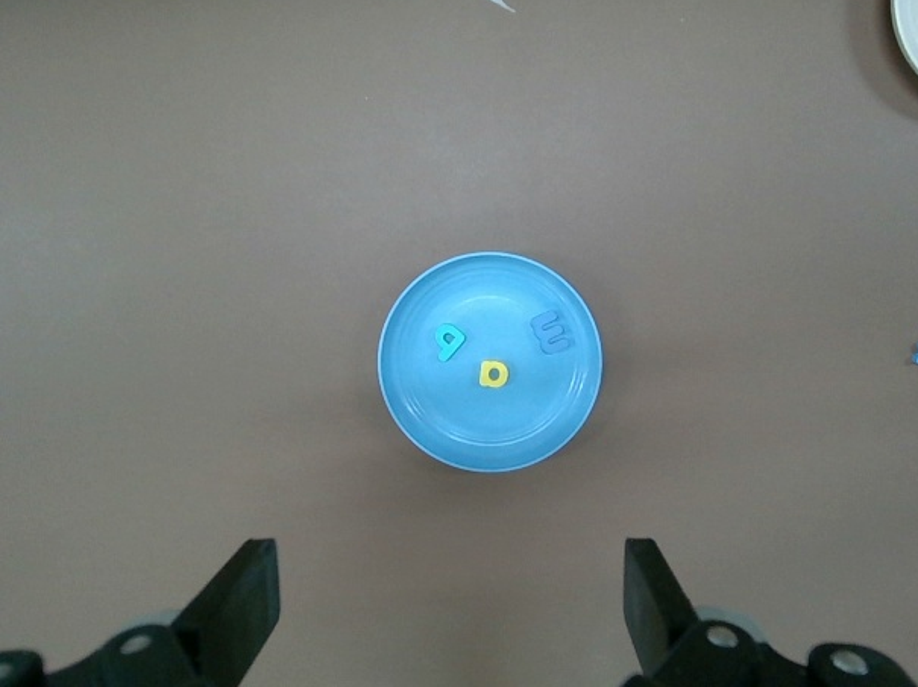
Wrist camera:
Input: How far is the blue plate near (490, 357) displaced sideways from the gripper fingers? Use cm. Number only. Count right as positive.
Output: +1.0
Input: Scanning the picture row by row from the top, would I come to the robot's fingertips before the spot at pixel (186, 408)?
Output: no
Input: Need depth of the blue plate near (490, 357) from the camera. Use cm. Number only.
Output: 53.5
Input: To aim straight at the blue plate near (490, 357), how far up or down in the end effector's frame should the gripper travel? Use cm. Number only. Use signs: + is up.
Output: +0.5
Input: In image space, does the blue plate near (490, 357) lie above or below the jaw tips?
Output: above
